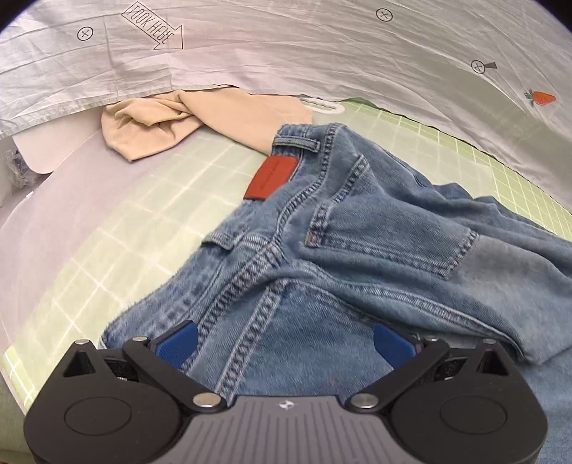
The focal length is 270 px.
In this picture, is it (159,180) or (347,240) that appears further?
(159,180)

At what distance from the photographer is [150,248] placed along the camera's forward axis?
231mm

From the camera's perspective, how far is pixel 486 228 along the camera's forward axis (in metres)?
0.209

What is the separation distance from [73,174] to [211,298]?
1.119 ft

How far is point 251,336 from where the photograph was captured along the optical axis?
166mm

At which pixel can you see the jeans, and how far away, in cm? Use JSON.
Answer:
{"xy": [339, 250], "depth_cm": 19.9}

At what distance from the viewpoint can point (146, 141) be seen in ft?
1.046

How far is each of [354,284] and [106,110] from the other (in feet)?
1.605

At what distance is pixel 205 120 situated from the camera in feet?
1.107

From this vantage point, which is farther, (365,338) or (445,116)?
(445,116)

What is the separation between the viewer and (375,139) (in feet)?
1.167

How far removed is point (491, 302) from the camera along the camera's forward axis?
0.556 ft

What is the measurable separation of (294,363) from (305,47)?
0.498m

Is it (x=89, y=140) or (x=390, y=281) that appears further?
(x=89, y=140)

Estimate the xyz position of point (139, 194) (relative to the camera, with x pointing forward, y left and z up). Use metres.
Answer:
(0.271, 0.172, 0.076)

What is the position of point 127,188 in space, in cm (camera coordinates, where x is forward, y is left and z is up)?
(27.7, 19.7, 8.7)

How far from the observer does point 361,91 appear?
1.373 feet

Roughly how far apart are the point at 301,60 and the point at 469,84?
0.317m
